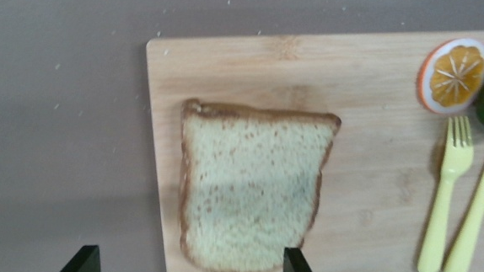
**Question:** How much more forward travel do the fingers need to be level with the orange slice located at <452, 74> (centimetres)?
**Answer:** The orange slice located at <452, 74>: 9.5 cm.

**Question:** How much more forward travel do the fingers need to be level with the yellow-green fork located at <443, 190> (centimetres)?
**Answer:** The yellow-green fork located at <443, 190>: 11.8 cm.

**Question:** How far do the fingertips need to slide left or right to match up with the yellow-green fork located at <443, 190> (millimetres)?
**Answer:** 211 mm right, more or less.

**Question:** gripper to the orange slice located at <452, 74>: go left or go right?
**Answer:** The answer is right.

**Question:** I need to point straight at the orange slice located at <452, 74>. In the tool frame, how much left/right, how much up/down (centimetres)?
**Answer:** Move the gripper 19.3 cm right and 9.8 cm up.

